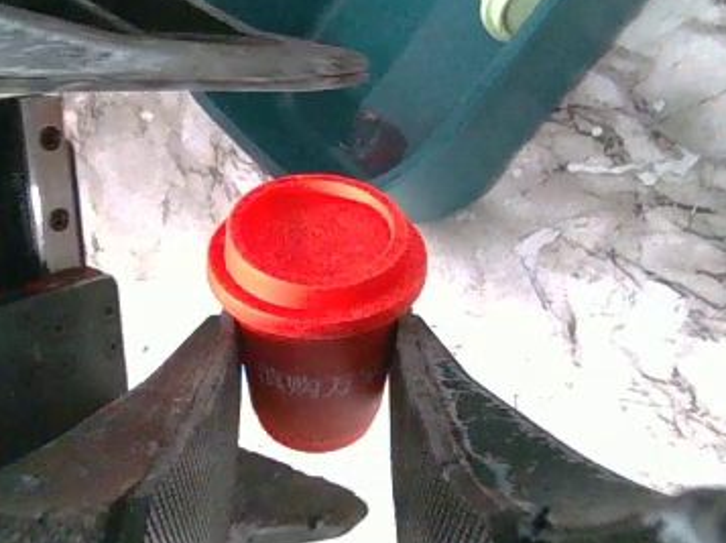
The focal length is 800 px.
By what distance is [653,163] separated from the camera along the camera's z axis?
29.5cm

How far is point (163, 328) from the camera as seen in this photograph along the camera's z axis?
40.8 cm

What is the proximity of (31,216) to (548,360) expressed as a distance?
0.618ft

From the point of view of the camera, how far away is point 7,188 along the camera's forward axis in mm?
186

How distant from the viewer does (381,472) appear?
1.050ft

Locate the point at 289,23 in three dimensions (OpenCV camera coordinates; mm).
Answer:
(-36, -122, 388)

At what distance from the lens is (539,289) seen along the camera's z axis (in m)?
0.305

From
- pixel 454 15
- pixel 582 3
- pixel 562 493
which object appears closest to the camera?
pixel 562 493

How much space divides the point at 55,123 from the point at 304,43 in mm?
81

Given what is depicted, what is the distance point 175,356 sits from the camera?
0.384 ft

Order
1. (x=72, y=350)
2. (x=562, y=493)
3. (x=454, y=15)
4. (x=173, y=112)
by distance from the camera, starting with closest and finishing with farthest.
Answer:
1. (x=562, y=493)
2. (x=72, y=350)
3. (x=454, y=15)
4. (x=173, y=112)

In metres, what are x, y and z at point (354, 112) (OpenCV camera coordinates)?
(-0.004, -0.075, 0.375)

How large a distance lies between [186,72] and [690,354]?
0.206 m

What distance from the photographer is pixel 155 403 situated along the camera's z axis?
9.9 centimetres

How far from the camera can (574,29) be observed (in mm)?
282

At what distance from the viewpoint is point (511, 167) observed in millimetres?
325

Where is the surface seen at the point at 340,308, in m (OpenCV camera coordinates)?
(-0.004, 0.005, 0.122)

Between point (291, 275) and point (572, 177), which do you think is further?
point (572, 177)

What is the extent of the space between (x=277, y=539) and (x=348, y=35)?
287mm

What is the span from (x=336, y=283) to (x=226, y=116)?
0.750 ft

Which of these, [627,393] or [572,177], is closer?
[627,393]

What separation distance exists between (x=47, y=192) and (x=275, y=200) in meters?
0.078

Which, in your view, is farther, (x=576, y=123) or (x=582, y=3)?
(x=576, y=123)
